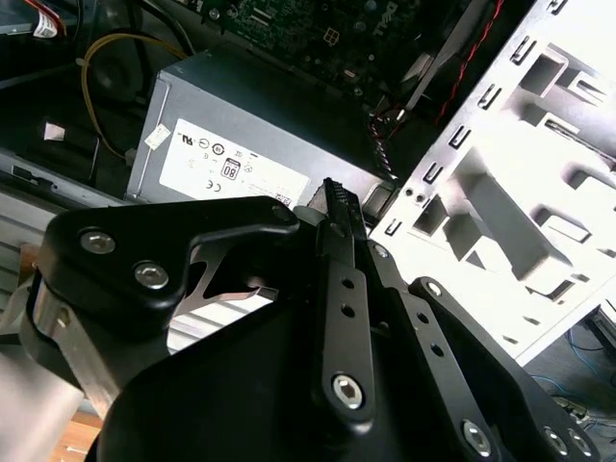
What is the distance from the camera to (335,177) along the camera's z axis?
0.215 m

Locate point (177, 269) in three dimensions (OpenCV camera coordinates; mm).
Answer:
(-27, 9, 79)

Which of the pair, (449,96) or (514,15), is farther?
(449,96)

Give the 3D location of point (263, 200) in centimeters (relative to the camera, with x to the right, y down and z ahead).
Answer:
(-1.4, -0.8, 11.8)

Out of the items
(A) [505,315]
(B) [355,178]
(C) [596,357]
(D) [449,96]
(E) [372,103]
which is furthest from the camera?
(C) [596,357]

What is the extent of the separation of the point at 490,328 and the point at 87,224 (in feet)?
1.684

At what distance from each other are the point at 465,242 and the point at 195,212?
34.0 centimetres

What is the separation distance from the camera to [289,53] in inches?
12.28

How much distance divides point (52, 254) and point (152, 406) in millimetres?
36

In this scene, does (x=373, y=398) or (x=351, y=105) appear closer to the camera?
(x=373, y=398)

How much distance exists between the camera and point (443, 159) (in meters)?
0.192

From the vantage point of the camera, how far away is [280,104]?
0.237 metres

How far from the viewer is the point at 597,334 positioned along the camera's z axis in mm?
1085

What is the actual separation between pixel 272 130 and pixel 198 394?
161mm

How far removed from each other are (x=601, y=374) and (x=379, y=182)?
212.0 centimetres

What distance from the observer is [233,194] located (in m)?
0.223

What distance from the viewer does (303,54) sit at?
311mm

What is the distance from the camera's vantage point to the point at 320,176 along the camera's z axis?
0.215m

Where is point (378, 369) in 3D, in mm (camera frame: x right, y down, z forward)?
(16, 31, 83)

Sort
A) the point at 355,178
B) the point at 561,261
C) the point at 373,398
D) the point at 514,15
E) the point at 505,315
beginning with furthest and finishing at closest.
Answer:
1. the point at 505,315
2. the point at 561,261
3. the point at 355,178
4. the point at 514,15
5. the point at 373,398

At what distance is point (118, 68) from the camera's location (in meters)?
0.331

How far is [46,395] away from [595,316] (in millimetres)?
1348

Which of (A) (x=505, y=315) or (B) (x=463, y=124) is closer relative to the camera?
(B) (x=463, y=124)
